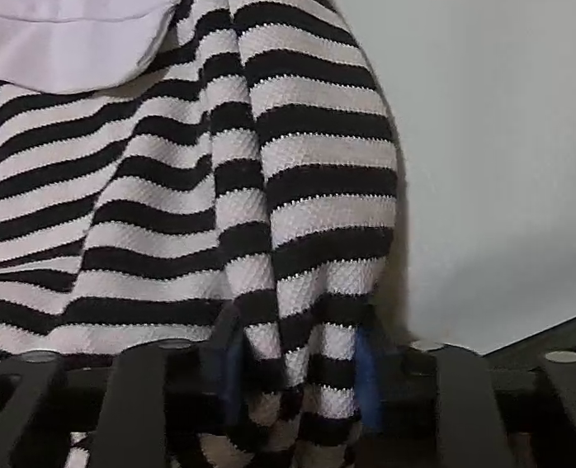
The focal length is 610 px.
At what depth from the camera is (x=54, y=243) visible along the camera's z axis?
0.188 meters

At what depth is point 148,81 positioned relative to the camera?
0.198 m

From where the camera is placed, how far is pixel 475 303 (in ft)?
0.581

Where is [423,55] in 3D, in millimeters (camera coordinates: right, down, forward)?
(46, -60, 200)

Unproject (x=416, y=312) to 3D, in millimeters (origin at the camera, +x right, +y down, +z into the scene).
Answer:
(38, 24, 181)

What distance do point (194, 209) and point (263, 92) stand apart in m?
0.038

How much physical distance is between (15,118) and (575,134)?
19.6cm

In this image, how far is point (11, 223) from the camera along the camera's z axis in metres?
0.199

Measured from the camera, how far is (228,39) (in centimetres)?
16.3

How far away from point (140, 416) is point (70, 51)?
0.172 meters

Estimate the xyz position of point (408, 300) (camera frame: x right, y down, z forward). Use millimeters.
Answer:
(36, 20, 182)

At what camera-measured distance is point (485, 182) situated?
0.184 metres

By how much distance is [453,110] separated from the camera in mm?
193

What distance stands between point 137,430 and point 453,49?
169mm

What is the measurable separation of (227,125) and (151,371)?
80mm

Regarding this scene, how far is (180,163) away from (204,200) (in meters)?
0.013

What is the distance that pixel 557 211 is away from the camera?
0.177 m

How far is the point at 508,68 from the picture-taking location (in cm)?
19.2
